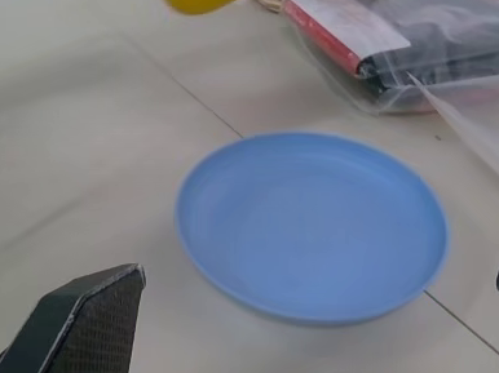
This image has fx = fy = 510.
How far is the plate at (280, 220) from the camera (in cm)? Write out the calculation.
Physical size ≈ 19.0 cm
Opposite edges: (178, 198), (444, 257)
Size in the image = √((444 - 178)² + (257 - 198)²) = 272 px
Distance from the camera = focal length · physical size / size in the image = 510 · 19.0 / 272 = 35.6 cm
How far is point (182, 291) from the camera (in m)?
0.33
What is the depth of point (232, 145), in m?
0.41
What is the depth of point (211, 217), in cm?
37.6
